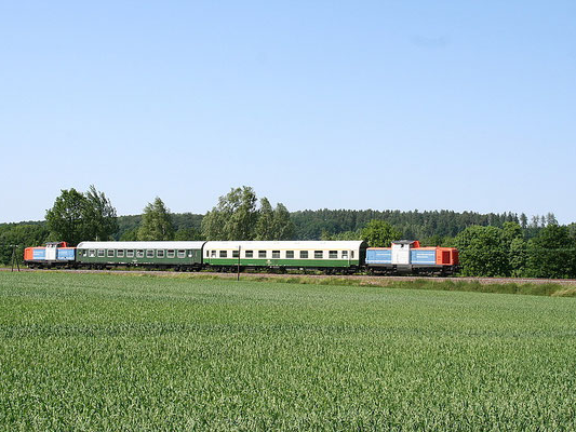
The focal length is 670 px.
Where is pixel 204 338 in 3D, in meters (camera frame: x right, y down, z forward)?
(-2.16, 3.18, 17.29)

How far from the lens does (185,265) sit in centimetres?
7452

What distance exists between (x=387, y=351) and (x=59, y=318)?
11.4m

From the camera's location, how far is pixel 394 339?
18277 mm

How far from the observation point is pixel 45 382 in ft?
35.1

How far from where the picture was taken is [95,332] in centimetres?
1812

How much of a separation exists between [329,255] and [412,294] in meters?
20.0

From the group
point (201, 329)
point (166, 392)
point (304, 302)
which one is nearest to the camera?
point (166, 392)

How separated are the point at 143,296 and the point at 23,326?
53.9ft

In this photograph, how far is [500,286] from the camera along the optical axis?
55.0 m

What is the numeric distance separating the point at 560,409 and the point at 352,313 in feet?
58.7

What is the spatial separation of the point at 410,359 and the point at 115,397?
23.3 feet

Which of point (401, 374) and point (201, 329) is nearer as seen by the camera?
point (401, 374)

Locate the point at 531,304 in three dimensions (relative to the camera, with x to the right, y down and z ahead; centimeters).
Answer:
(1462, 530, 4015)

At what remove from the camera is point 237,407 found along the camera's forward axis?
9294 millimetres

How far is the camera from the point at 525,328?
23.6 m

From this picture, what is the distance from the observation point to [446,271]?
2552 inches

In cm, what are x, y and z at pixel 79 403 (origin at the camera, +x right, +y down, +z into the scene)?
(-291, 262, 929)

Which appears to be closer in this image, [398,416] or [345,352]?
[398,416]

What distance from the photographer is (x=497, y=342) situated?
1835cm

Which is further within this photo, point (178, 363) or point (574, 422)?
point (178, 363)

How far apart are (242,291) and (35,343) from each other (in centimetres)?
3029

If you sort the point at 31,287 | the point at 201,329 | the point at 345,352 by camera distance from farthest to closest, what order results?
the point at 31,287 > the point at 201,329 > the point at 345,352
